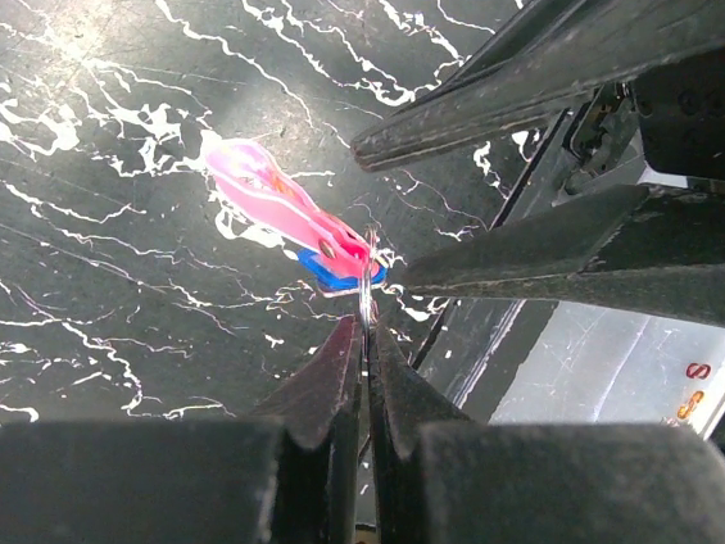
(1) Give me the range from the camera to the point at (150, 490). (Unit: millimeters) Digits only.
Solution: 32
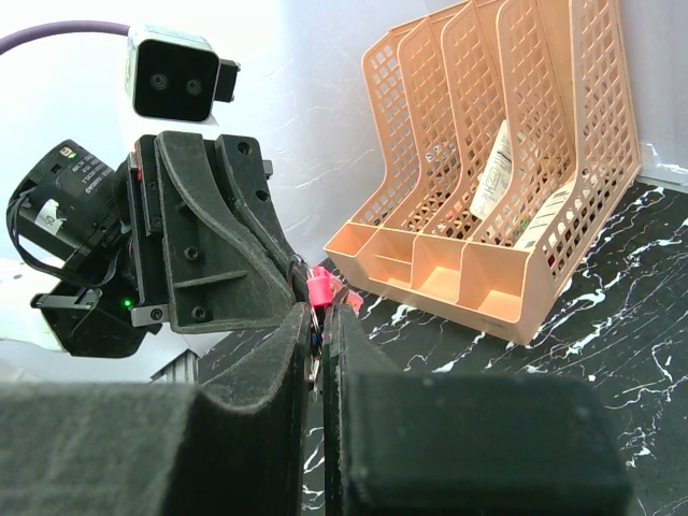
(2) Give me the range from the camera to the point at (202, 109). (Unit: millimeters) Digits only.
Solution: 237
